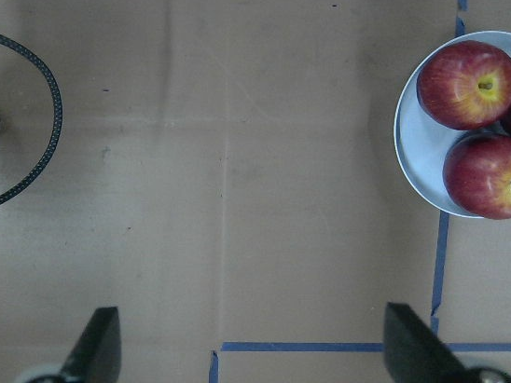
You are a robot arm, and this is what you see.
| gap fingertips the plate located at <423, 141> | 344 mm |
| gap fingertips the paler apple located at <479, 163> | 322 mm |
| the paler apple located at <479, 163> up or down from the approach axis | up |
